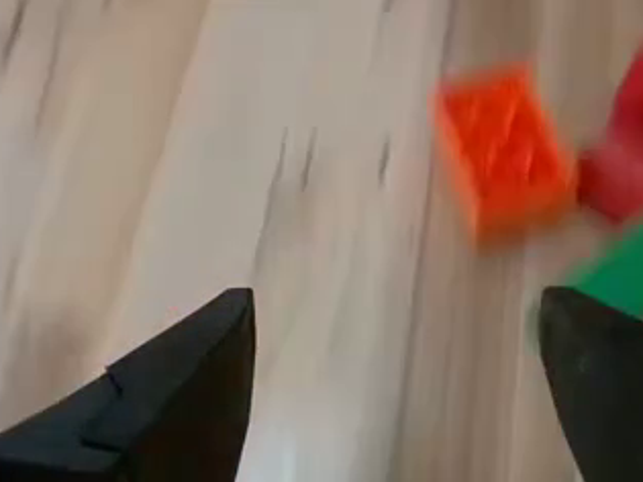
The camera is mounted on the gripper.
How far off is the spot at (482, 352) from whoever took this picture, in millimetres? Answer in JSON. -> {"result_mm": 202}
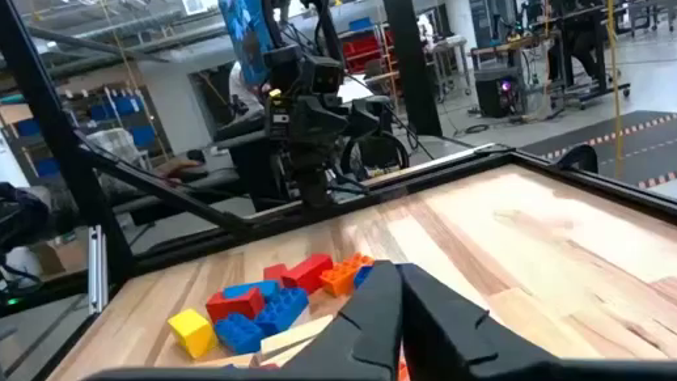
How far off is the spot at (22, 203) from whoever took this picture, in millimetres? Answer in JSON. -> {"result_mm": 760}
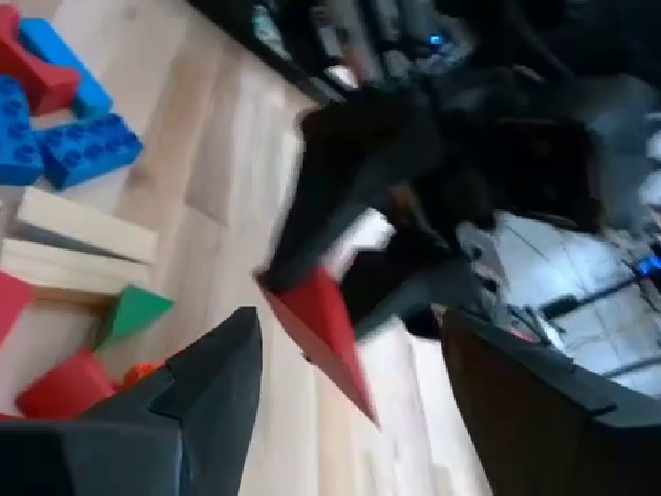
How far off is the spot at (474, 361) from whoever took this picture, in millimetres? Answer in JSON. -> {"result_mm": 91}
